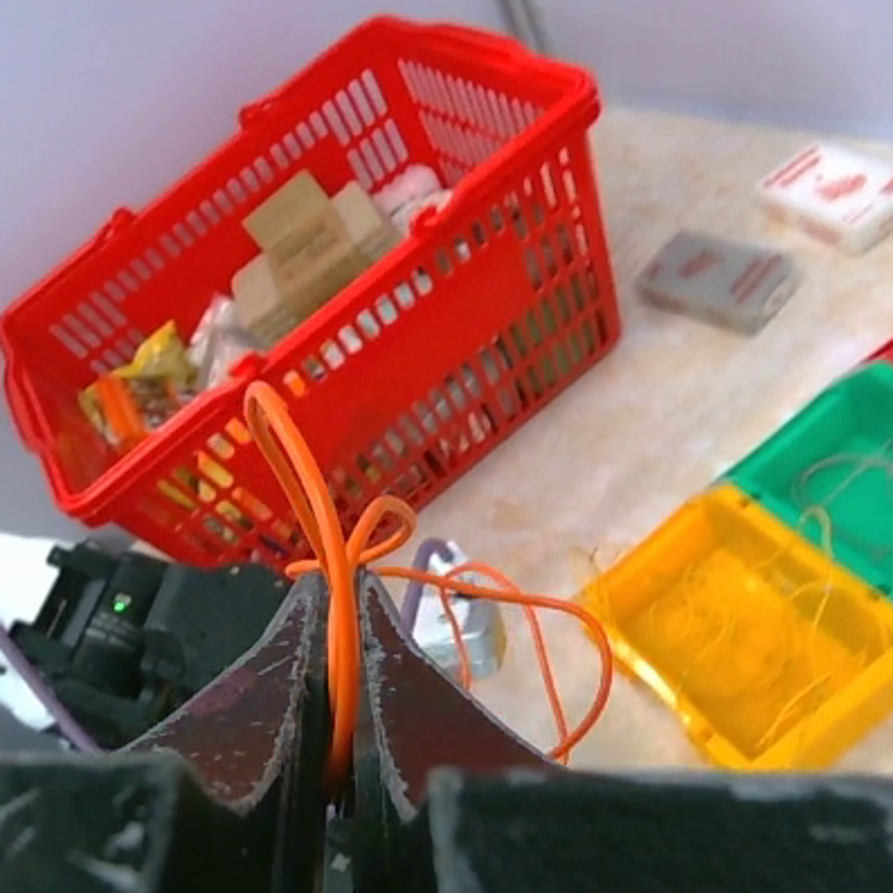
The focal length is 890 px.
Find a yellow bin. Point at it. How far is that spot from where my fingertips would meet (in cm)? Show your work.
Where the fingertips would meet: pixel (342, 586), depth: about 14.9 cm
Yellow bin: pixel (777, 655), depth: about 53.3 cm
Forward = object depth - fingertip depth = 53.3 - 14.9 = 38.4 cm
Right of the fingertips: about 25.5 cm
Down from the fingertips: about 9.5 cm
Distance = sqrt(forward^2 + right^2 + down^2) = sqrt(38.4^2 + 25.5^2 + 9.5^2) = 47.1 cm
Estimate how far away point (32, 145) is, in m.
0.74
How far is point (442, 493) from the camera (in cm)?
73.9
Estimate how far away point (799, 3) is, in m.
0.72
